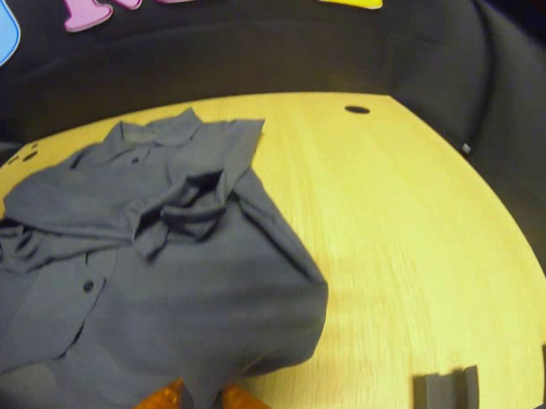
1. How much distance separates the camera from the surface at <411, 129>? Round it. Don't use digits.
twenty-one inches
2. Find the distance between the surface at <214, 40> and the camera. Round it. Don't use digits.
twenty-one inches
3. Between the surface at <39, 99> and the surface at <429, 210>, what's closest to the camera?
the surface at <429, 210>
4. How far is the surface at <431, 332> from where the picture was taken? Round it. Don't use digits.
eight inches
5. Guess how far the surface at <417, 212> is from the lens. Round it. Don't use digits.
thirteen inches
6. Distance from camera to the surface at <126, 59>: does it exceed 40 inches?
no
